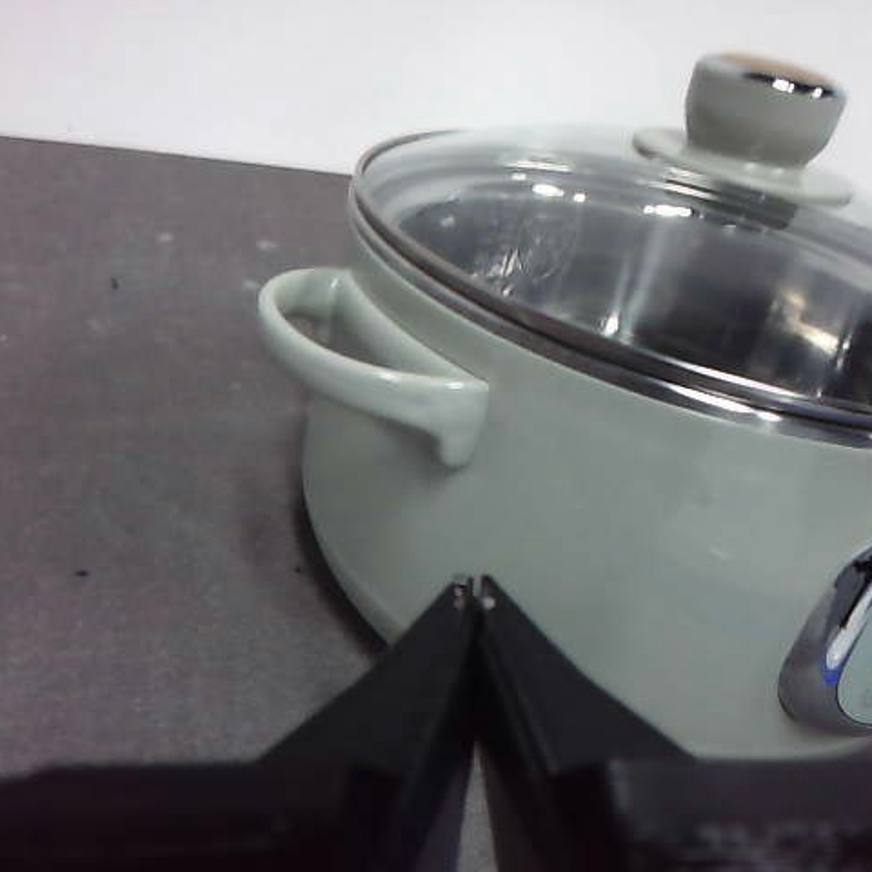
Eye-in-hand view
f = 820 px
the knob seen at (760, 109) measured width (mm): 31
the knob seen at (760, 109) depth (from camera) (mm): 244
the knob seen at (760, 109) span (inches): 1.8
